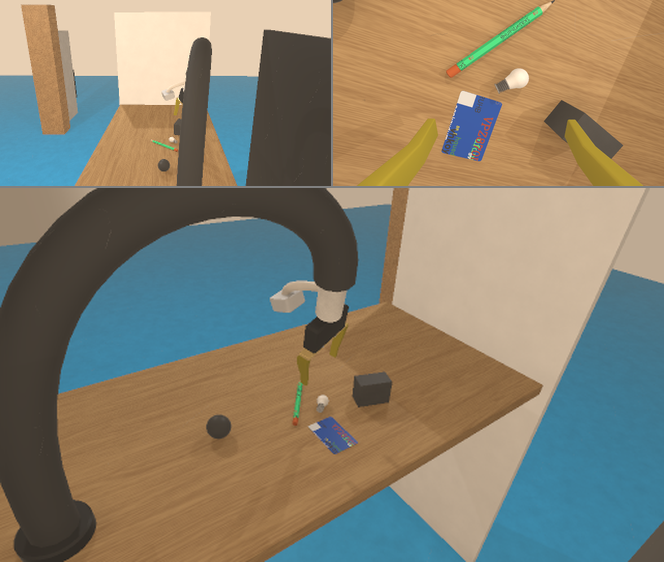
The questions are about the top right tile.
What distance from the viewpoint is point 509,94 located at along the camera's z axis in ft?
0.771

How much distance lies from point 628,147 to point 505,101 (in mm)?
208

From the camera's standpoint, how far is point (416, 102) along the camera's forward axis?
0.722 ft

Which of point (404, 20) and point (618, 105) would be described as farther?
point (618, 105)

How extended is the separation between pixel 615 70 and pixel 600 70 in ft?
0.073

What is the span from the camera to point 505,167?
25.8 cm

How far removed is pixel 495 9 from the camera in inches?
8.25

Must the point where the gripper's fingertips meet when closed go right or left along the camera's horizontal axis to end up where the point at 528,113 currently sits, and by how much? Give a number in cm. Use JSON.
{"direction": "right", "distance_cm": 3.8}

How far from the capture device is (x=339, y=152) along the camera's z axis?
0.220 m

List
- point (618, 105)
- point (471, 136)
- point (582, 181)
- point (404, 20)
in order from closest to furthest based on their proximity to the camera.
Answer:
1. point (404, 20)
2. point (471, 136)
3. point (618, 105)
4. point (582, 181)

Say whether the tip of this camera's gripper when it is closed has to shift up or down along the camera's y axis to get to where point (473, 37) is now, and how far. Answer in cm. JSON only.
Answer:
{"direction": "up", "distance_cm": 8.6}

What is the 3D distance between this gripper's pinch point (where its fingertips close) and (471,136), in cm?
13.1

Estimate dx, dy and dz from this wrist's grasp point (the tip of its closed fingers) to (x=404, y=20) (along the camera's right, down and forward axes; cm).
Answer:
(-10.2, -10.0, 8.1)

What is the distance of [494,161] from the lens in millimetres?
254

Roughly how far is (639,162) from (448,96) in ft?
1.008

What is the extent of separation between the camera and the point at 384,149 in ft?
0.745

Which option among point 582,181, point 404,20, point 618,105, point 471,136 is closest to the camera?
point 404,20

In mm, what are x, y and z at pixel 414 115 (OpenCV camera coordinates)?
(-101, 26, 223)

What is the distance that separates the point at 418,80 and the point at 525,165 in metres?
0.182

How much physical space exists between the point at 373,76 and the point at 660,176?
17.53 inches

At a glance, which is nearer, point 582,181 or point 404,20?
point 404,20

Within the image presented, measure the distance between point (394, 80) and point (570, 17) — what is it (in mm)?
219

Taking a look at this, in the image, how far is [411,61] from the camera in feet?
0.685

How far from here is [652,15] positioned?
24.0 cm

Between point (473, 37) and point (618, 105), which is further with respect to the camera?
point (618, 105)

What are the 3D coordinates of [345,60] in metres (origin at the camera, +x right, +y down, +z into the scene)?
(-0.163, -0.035, 0.199)

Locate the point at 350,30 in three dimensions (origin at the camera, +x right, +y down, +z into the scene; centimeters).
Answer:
(-15.4, -6.5, 19.3)
